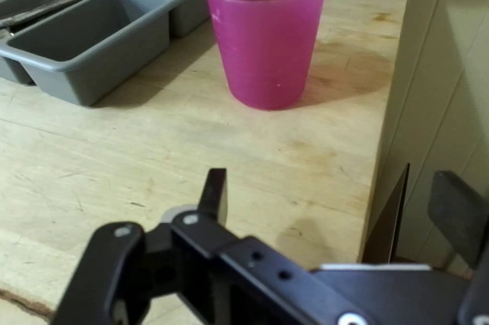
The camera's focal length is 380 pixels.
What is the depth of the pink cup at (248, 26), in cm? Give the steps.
Physical span ≈ 6.8 cm
Edges: (211, 19), (316, 39)
Span in the image = √((316 - 211)² + (39 - 19)²) = 107 px
Depth = focal length × physical span / span in the image = 380 × 6.8 / 107 = 24.1 cm
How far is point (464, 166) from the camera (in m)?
0.859
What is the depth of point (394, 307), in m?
0.084
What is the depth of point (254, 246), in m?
0.094
